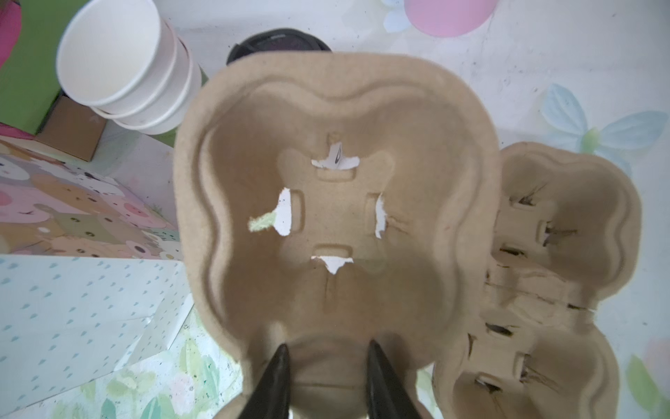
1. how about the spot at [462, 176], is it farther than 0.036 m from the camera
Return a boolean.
True
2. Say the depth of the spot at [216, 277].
0.081 m
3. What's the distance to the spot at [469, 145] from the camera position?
0.072 m
